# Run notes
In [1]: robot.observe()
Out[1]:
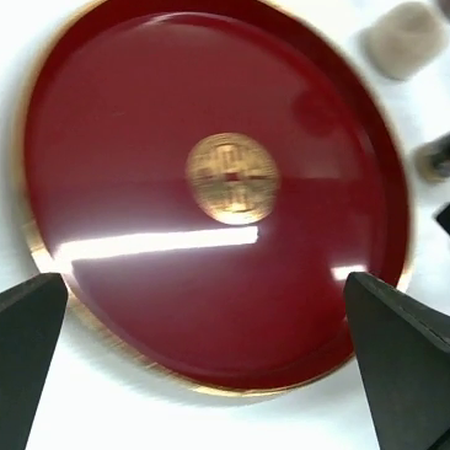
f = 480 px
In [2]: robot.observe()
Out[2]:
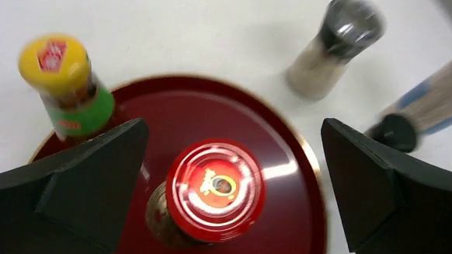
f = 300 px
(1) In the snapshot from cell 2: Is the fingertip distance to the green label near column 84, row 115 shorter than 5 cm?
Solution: No
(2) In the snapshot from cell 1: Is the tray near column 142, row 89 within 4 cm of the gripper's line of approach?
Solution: No
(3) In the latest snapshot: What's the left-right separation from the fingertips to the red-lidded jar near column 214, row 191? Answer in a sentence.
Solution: To be in line with the red-lidded jar near column 214, row 191, the fingertips should slide 1.4 cm to the left.
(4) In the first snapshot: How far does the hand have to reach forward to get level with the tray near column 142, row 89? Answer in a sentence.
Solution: Depth-wise, along the approach, the tray near column 142, row 89 lies in front of the fingers by 21.2 cm.
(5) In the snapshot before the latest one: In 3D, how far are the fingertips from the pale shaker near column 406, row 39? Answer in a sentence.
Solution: The distance from the fingertips to the pale shaker near column 406, row 39 is 37.1 cm.
